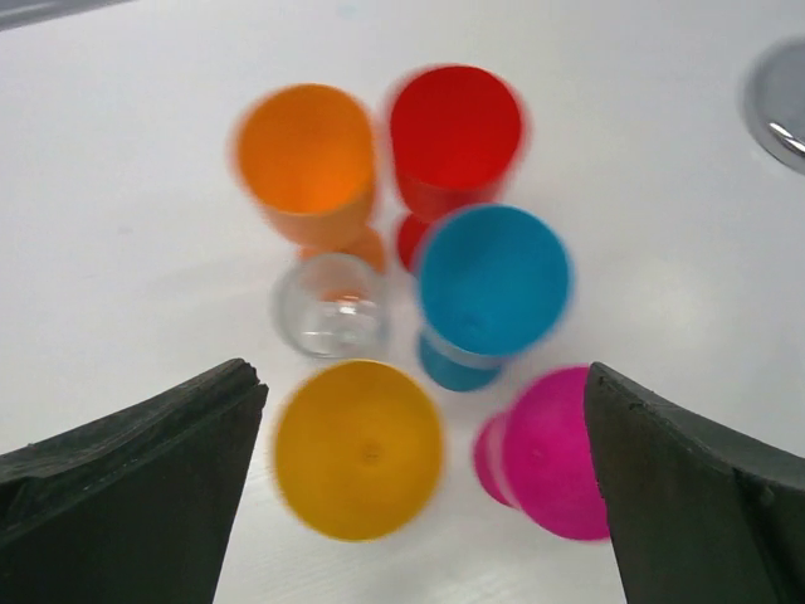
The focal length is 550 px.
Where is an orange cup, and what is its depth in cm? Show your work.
Location: (305, 132)
Edges: (247, 187), (374, 174)
Apparent span = sqrt((374 - 247)^2 + (187 - 174)^2) = 128 px
Real span ≈ 8.0 cm
Depth = focal length * real span / apparent span = 550 * 8.0 / 128 = 34.4 cm
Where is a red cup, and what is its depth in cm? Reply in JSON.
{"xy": [457, 125], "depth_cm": 33.9}
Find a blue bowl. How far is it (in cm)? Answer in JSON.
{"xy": [493, 263], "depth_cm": 34.4}
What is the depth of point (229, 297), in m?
0.45
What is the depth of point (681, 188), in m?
0.49
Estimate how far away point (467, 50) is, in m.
0.53
